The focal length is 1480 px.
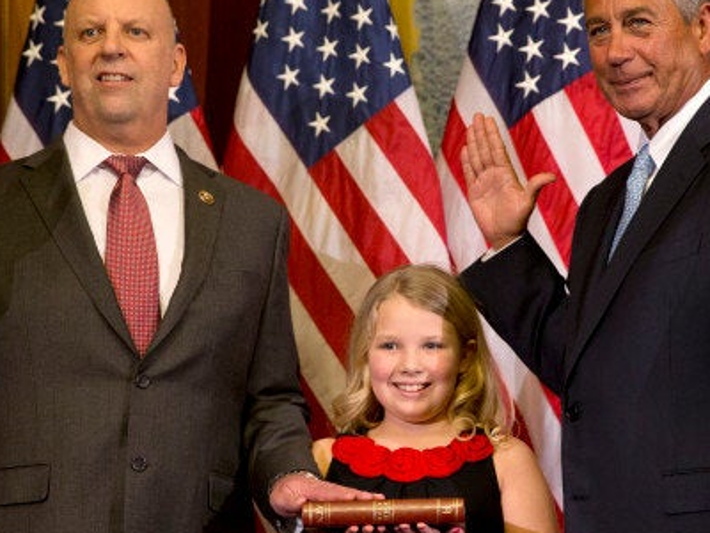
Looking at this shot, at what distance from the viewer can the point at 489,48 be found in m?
3.95

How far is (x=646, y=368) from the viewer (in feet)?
7.81

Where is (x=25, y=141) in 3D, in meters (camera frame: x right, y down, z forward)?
(-0.88, -0.34, 3.97)

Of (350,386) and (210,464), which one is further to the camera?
(350,386)

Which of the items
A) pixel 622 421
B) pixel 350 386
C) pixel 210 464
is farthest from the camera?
pixel 350 386

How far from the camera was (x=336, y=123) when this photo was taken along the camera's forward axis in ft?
13.0

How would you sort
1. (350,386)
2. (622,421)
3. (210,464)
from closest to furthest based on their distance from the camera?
(622,421) < (210,464) < (350,386)

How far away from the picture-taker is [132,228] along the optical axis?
9.54 feet

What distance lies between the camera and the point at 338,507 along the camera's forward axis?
261cm

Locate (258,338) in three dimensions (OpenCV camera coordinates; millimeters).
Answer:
(-195, 145, 2981)

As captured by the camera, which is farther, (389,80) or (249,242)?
(389,80)

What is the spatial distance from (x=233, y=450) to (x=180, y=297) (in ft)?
1.06

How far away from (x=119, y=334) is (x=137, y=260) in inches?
6.9

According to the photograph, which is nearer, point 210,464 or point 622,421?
point 622,421

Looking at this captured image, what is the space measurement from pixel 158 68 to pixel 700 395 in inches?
52.7

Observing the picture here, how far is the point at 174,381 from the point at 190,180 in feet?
1.52

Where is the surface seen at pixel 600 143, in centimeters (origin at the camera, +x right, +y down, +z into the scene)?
(63, -32, 380)

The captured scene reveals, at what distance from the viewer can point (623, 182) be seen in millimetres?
2750

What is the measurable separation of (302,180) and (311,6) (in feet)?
1.59

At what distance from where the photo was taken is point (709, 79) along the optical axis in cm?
264

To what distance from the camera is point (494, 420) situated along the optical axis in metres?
3.32

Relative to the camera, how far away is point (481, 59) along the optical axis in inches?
156

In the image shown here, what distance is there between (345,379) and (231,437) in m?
0.96
